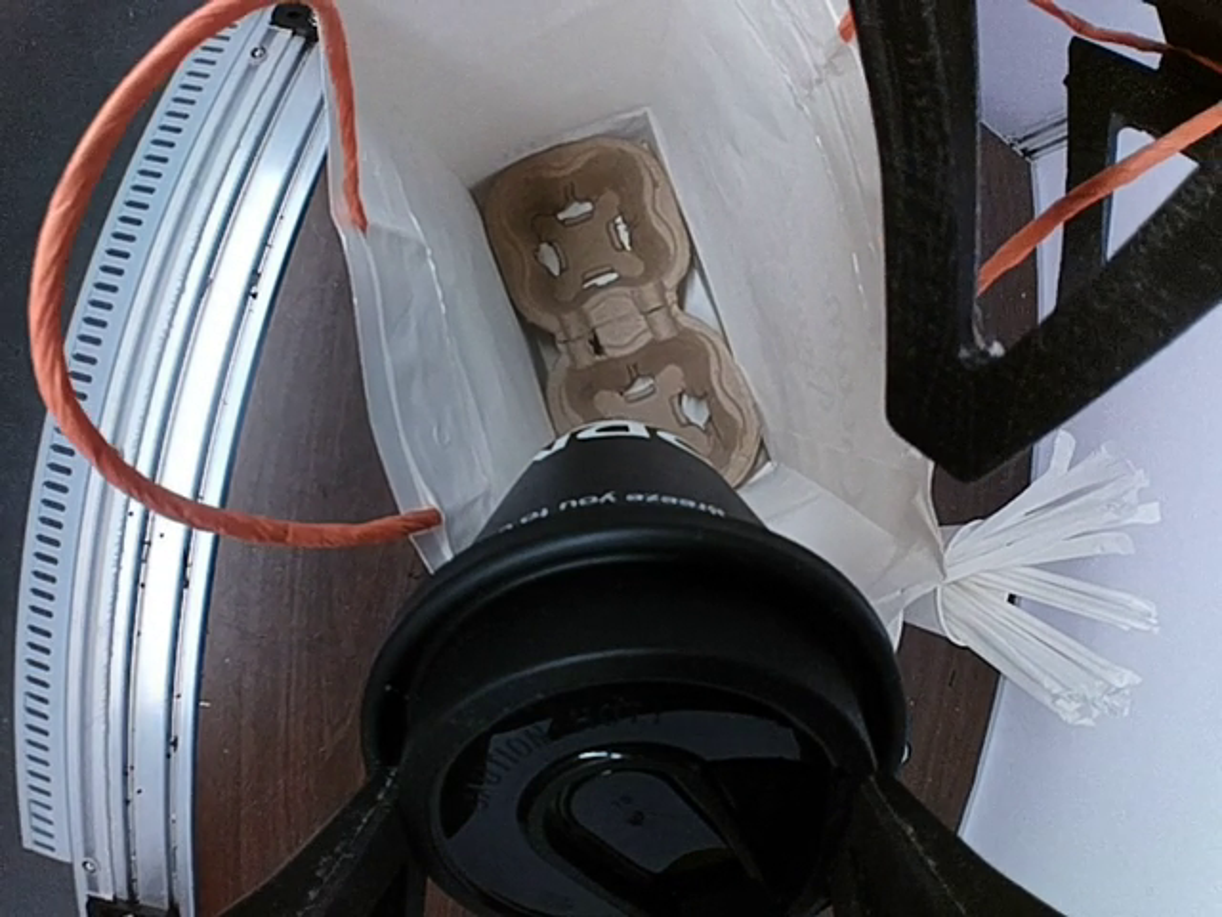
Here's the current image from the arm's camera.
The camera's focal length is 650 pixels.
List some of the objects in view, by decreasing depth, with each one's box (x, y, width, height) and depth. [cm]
1. brown cardboard cup carrier: [485, 138, 275, 347], 35.6 cm
2. white paper straw bundle: [905, 434, 254, 290], 33.5 cm

